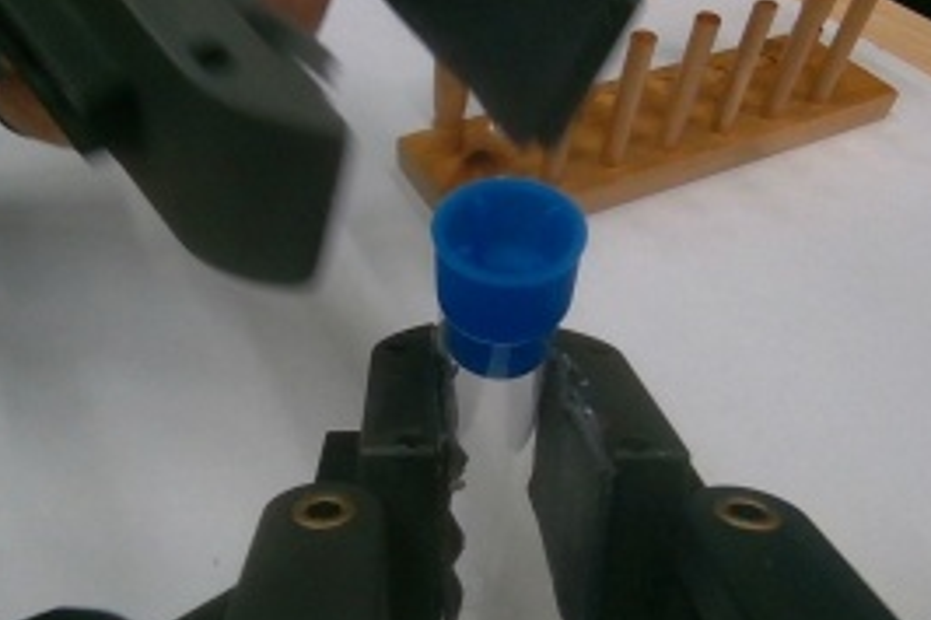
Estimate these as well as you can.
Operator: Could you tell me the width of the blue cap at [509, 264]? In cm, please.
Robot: 1.2cm
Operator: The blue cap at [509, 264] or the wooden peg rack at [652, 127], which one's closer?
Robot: The blue cap
